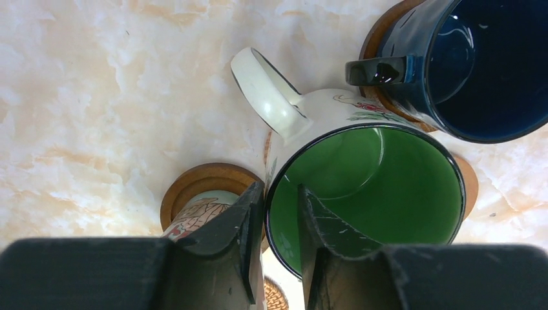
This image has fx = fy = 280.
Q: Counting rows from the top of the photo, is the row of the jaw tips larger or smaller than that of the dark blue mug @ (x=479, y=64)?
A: larger
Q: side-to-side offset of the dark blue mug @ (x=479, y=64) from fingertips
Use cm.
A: right: 15.3
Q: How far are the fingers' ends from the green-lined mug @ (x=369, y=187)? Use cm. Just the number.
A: 11.0
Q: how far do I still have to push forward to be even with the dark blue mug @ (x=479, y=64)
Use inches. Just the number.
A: 4.2
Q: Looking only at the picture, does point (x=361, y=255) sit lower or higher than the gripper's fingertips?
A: lower
